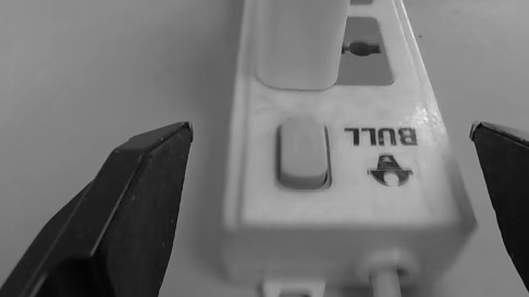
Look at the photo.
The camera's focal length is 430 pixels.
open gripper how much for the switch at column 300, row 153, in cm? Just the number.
1.2

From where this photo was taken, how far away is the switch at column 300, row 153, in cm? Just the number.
10.3

